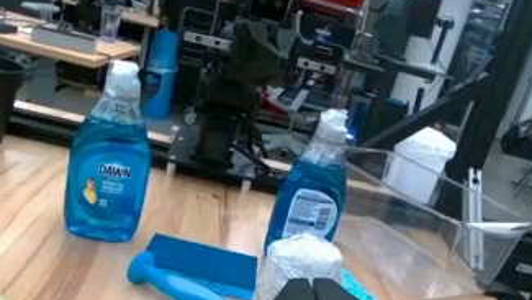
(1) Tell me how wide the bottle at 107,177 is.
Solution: Roughly 0.068 m.
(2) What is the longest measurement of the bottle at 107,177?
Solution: Roughly 0.166 m.
